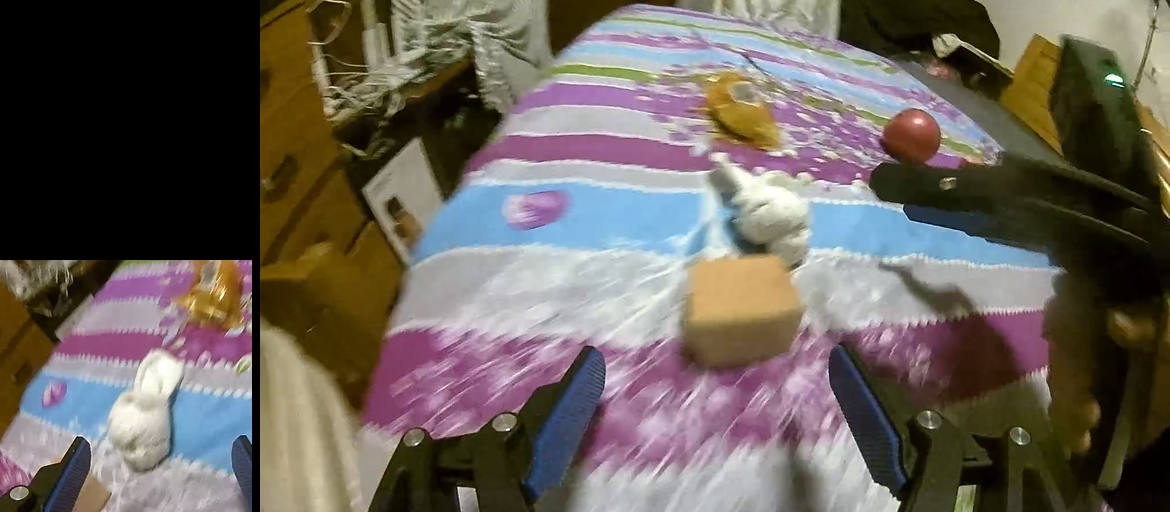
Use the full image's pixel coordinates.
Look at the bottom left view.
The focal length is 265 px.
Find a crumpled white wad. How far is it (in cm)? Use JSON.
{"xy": [145, 418], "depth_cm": 16.8}
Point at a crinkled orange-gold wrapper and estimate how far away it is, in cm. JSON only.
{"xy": [213, 289], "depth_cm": 23.3}
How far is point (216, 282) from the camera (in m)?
0.235
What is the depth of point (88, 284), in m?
1.001
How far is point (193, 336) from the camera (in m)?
0.253
